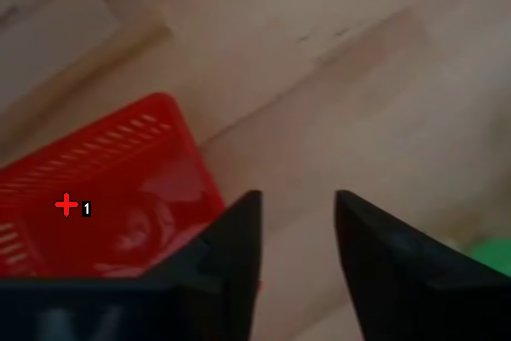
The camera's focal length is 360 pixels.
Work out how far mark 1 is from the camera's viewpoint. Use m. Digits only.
0.239
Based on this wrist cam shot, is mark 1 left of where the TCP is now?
yes
